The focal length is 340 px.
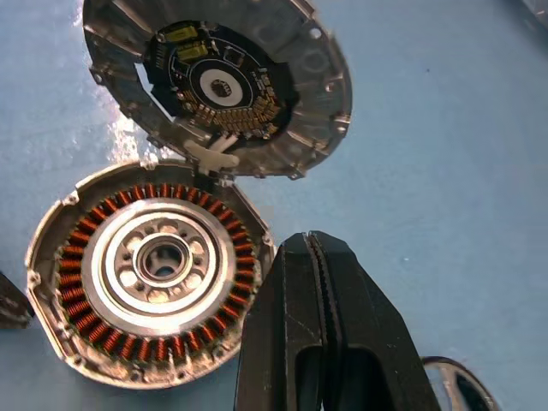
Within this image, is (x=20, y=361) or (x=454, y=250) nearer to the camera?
(x=20, y=361)

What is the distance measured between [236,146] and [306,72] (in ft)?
0.165

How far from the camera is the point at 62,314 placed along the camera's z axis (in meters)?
0.124

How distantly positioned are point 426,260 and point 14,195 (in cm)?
23.5

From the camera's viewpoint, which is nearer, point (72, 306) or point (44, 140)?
point (72, 306)

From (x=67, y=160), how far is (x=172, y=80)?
99 millimetres

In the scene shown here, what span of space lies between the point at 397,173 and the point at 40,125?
22.9 centimetres

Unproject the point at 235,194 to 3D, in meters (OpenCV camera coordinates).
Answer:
(-0.016, -0.005, 0.162)

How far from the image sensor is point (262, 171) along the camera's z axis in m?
0.151

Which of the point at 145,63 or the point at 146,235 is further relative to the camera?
the point at 146,235

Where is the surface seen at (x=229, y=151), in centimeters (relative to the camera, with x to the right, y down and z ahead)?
(-1.7, -2.4, 14.6)

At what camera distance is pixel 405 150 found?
25.3 centimetres

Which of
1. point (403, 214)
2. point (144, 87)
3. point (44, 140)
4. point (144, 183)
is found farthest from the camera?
point (403, 214)

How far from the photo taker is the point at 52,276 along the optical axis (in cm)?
13.0

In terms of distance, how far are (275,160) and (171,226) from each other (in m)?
0.055

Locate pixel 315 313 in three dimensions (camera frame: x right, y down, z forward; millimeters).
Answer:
(9, 21, 65)

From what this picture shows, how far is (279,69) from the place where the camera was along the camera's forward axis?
0.107 metres

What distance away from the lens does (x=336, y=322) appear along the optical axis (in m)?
0.063

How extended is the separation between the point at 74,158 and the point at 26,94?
0.185ft

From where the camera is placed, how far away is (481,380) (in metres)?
0.183

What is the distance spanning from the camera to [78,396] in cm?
13.8

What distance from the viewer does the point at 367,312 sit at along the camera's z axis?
0.064 metres

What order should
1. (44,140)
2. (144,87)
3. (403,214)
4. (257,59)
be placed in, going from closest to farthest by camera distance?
(257,59) < (144,87) < (44,140) < (403,214)
